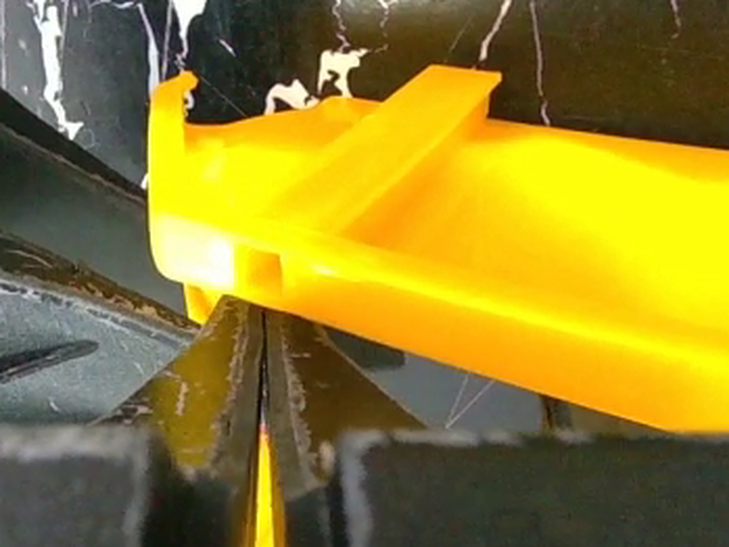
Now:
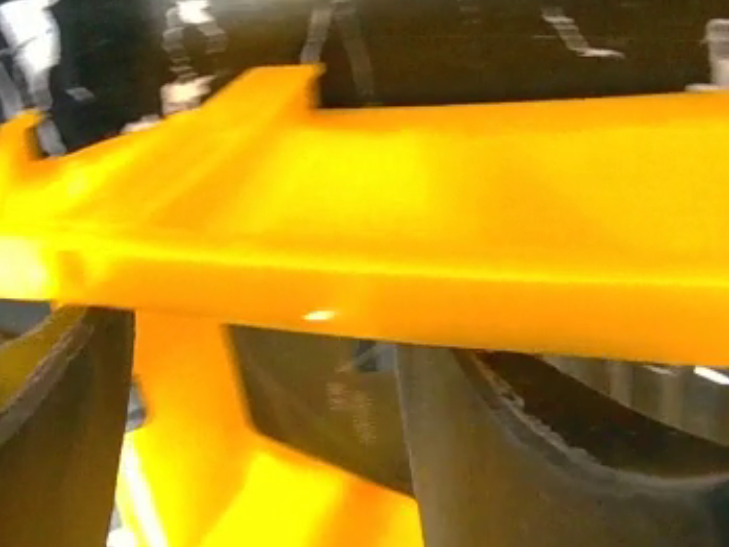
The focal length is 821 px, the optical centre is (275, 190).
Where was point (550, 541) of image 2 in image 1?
on the gripper
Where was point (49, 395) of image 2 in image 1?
on the gripper
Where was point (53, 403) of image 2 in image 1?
on the gripper
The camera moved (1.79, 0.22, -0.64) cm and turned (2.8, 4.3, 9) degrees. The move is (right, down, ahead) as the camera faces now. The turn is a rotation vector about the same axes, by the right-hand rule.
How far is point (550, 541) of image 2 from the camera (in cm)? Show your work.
Same point in image 1: it moves with the camera, so can't triangulate
Depth by eye ≈ 7.8 cm
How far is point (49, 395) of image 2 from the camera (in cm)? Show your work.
Same point in image 1: it moves with the camera, so can't triangulate
Depth by eye ≈ 10.2 cm
